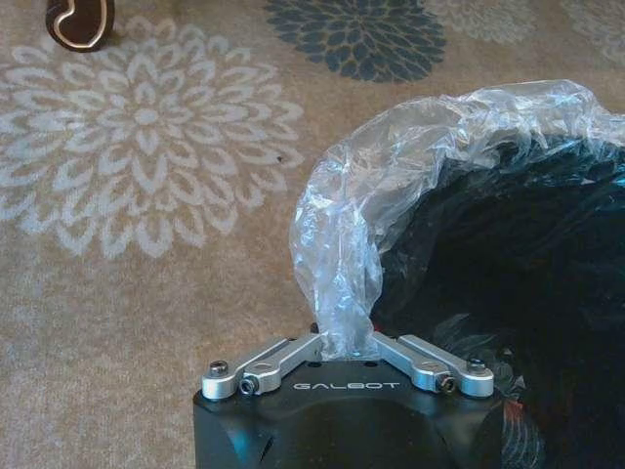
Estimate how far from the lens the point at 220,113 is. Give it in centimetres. It's roughly 57.6 centimetres from the lens.
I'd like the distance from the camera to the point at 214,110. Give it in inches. Depth: 22.7 inches.
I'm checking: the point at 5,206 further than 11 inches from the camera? yes
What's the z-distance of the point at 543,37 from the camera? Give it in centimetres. It's roughly 89.3 centimetres from the lens.
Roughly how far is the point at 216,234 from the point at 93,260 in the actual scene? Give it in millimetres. Straight line: 140 millimetres.
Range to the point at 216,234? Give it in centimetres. About 48.0 centimetres.
